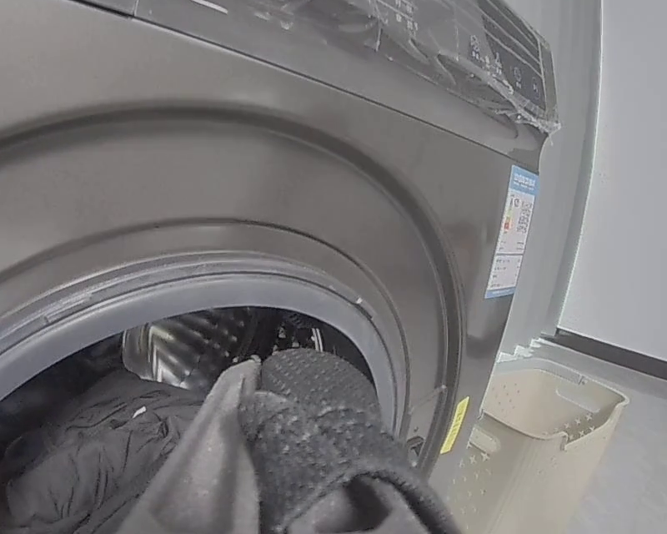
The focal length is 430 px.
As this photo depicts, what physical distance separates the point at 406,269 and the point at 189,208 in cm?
15.9

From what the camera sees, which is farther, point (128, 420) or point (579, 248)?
point (579, 248)

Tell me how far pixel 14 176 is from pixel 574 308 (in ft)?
8.804

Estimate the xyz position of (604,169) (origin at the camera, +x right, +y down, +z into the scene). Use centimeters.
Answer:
(149.7, -44.2, 218.1)

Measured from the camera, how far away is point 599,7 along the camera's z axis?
2.035 m

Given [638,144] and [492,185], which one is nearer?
[492,185]

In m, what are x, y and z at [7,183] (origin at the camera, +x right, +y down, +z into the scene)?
(-0.116, -0.024, 0.127)

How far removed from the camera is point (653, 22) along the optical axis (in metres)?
1.868

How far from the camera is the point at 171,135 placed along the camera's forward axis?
16.2 centimetres

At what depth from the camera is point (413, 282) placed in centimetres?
30.1

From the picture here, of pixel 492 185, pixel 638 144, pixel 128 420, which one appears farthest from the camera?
pixel 638 144

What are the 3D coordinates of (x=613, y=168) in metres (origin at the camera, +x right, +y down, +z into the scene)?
(1.533, -0.439, 2.152)

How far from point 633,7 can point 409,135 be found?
8.820 ft

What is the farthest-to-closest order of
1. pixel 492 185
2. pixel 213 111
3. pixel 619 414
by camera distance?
pixel 619 414 > pixel 492 185 > pixel 213 111

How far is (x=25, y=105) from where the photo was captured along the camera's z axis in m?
0.115

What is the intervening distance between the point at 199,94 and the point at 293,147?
0.195ft

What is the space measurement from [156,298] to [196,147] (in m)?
0.066

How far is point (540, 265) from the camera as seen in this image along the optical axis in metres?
2.072

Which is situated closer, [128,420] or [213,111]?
[213,111]

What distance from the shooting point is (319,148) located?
21.3cm

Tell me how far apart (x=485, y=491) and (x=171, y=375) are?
21.97 inches

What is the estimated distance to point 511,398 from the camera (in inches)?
41.74

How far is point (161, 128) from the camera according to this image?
0.158 m
